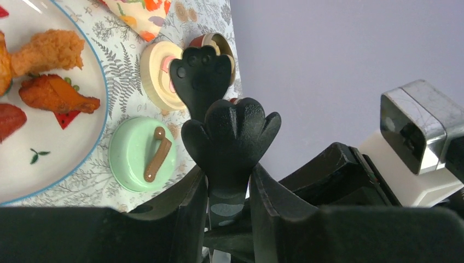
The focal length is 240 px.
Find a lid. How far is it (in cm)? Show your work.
Position in the image: (129, 150)
Edge pixels: (142, 116), (142, 192)
Apparent size = 192 - 116 = 76 px
True size ≈ 10.3 cm
Depth = focal length × true size / apparent size = 240 × 10.3 / 76 = 32.5 cm
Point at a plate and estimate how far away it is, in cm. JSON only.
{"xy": [49, 148], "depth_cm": 23.3}
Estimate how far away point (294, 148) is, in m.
0.723
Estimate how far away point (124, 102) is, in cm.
32.7
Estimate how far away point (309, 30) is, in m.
0.649
